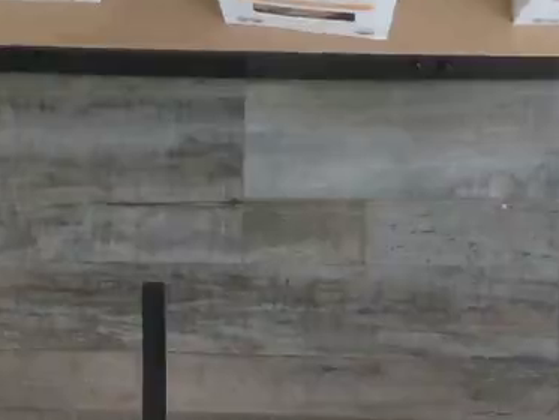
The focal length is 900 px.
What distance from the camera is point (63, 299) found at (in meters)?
0.720

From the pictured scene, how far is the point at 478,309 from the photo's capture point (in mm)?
702

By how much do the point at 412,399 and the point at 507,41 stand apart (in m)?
0.275

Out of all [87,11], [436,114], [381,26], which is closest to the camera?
[381,26]

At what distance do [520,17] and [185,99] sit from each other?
10.48 inches

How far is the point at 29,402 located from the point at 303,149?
11.74 inches

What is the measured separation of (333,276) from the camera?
0.712 meters

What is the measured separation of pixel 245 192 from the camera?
0.725 meters

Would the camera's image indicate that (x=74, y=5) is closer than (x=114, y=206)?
Yes

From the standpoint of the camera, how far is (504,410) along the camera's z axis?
69.0cm

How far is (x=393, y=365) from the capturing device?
70.0cm

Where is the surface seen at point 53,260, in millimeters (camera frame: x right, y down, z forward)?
(-183, 40, 725)

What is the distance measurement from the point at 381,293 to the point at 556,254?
0.453ft

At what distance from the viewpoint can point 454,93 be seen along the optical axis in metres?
0.730

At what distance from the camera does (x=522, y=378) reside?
0.693 metres

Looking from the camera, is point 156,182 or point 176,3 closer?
point 176,3

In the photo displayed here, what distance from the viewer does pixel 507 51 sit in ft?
2.166

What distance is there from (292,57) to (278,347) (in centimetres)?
22.3

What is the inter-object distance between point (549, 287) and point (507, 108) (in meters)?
0.144

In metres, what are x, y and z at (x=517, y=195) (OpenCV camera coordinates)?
(0.186, -0.011, 0.714)

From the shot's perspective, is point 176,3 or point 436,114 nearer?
point 176,3

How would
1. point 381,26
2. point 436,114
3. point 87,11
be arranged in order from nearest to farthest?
1. point 381,26
2. point 87,11
3. point 436,114

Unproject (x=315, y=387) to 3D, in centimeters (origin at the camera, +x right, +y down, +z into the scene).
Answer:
(2.8, 13.9, 70.1)
